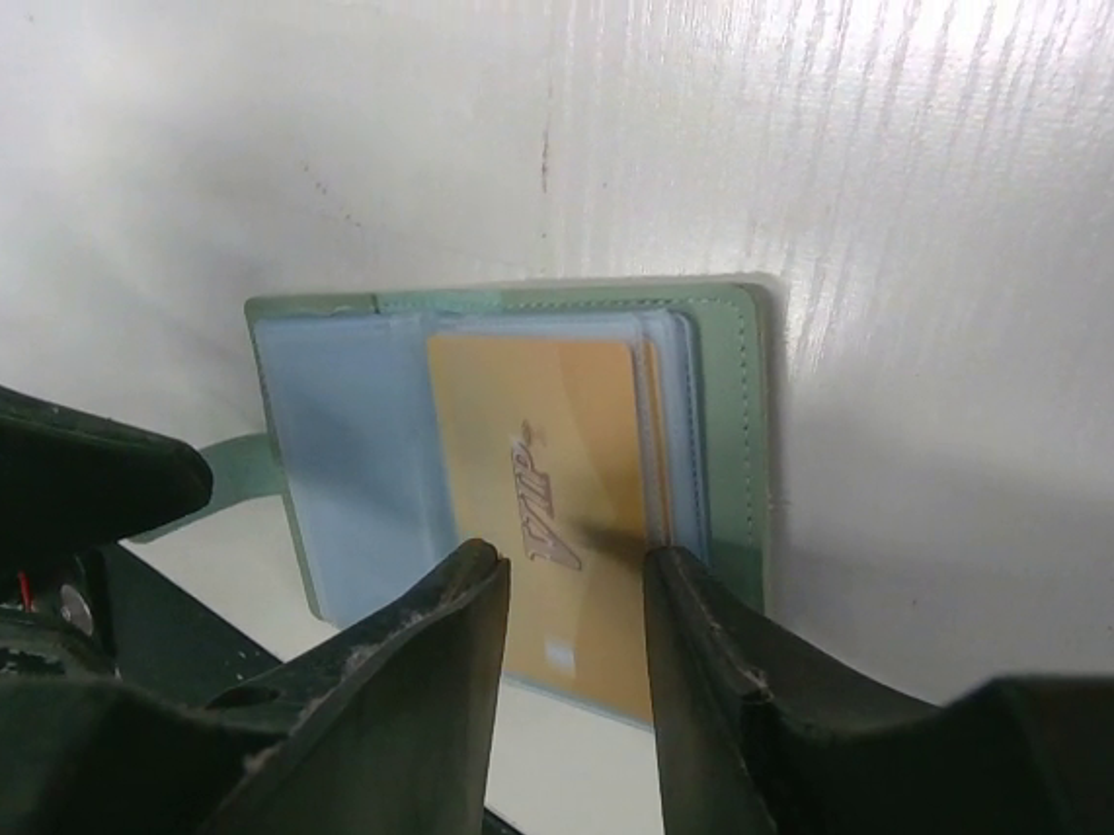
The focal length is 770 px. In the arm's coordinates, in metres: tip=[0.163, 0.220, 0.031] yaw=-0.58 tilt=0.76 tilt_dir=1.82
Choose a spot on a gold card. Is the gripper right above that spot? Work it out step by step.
Gold card: at (537, 410)
Where the gripper would land: (612, 532)
Gap right in the picture ≈ -0.018 m
Gap up in the picture ≈ 0.023 m
Picture right, in the arm's axes = (cos(yaw), sin(yaw)) = (cos(-0.58), sin(-0.58)) = (0.836, -0.548)
Picture up, in the arm's axes = (-sin(yaw), cos(yaw)) = (0.548, 0.836)
Move = gap right × picture right + gap up × picture up = -0.018 × (0.836, -0.548) + 0.023 × (0.548, 0.836) = (-0.002, 0.029) m
Goal = tip + move = (0.163, 0.220) + (-0.002, 0.029) = (0.161, 0.249) m
Distance to move = √((-0.002)² + 0.029²) = 0.029 m
Lined up (within 0.02 m)? 0.029 ≥ 0.02, so no
